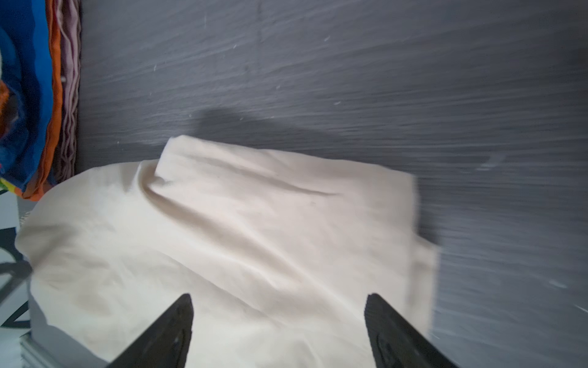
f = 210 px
(1) Which is the more distant of the spot at pixel (276, 334) and the spot at pixel (101, 133)?
Solution: The spot at pixel (101, 133)
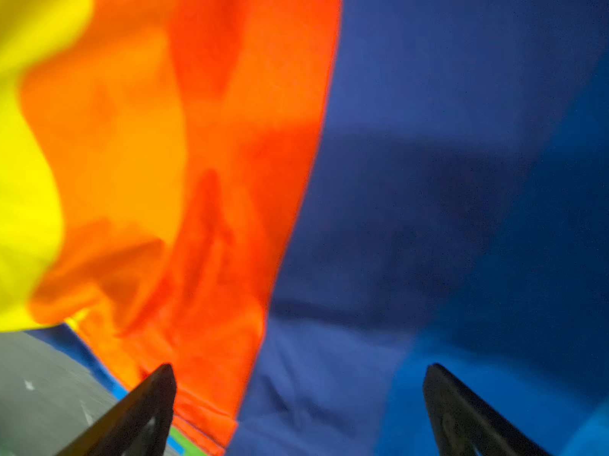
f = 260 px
(2) Which is the more distant of the spot at pixel (401, 376) and the spot at pixel (111, 376)?
Solution: The spot at pixel (111, 376)
